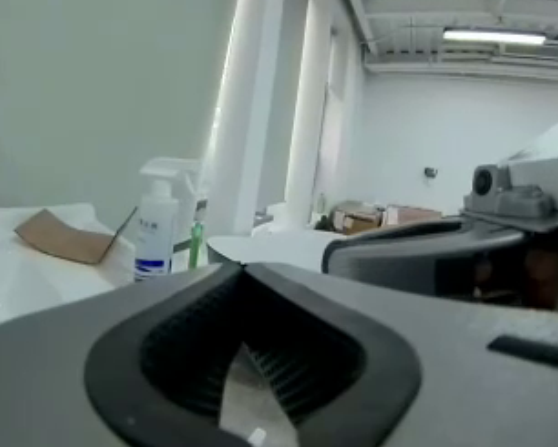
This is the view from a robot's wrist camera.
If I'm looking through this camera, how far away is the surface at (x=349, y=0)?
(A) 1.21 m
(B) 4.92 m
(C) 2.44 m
C

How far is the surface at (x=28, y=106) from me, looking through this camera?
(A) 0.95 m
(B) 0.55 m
B

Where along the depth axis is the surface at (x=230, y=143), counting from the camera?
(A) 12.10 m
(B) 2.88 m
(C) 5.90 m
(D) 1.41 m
D

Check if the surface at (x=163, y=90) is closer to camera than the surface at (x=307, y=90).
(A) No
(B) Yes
B

